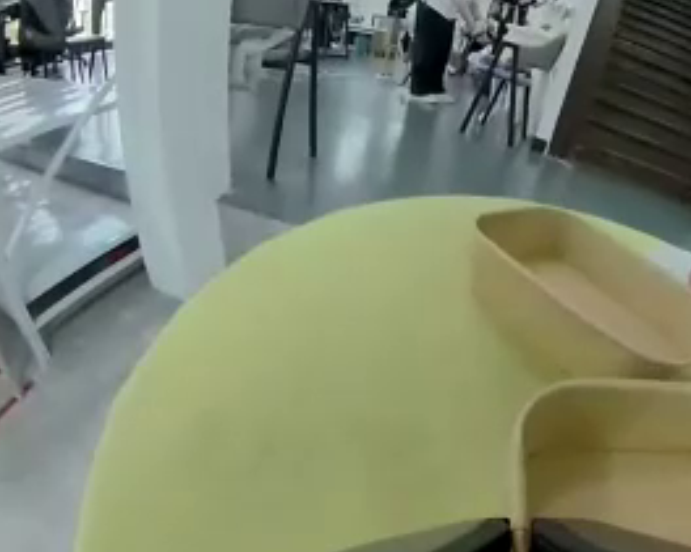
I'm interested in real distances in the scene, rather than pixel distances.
1. How long would a straight line from pixel [393, 336] to pixel [393, 451] be?
7.2 cm
2. Looking from the camera, how much further away is pixel [603, 85] than pixel [229, 461]?
232.6 cm
3. What's the distance to pixel [265, 215] from the camera position?
130.6 cm
4. which of pixel [393, 336] and pixel [270, 286] does the camera see from farther away
pixel [270, 286]
5. Does pixel [566, 171] lie beyond 80 cm of the camera?
yes
